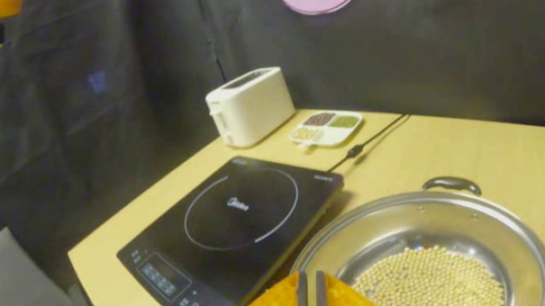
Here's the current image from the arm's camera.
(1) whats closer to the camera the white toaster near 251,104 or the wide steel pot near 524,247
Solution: the wide steel pot
